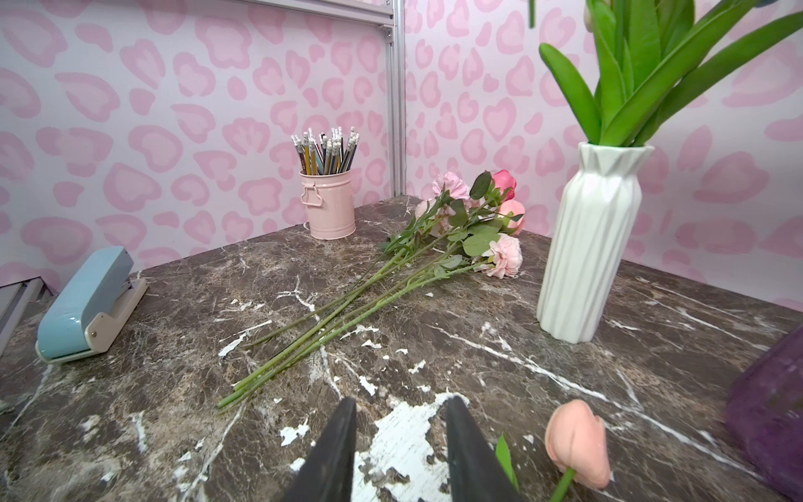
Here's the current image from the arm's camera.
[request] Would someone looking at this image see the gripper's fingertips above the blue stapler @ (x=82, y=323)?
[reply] No.
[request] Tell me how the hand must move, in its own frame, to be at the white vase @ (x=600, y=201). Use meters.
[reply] Right by 0.167 meters, up by 0.019 meters, forward by 0.166 meters.
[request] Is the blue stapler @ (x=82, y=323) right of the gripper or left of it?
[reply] Left.
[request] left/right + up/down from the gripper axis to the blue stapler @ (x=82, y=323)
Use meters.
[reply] Left by 0.320 meters, down by 0.097 meters.
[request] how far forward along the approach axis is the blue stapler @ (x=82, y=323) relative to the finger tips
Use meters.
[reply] 0.156 meters.
